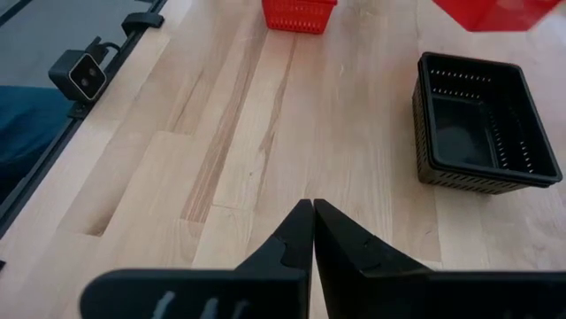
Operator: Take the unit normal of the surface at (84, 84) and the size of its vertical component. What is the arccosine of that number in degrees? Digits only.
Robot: 85
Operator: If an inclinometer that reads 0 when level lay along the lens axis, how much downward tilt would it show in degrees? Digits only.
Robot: 59
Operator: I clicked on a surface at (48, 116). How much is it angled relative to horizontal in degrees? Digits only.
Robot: 11
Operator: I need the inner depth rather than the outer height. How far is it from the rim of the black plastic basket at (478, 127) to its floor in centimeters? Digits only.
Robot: 6.2
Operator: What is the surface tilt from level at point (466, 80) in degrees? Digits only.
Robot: 81
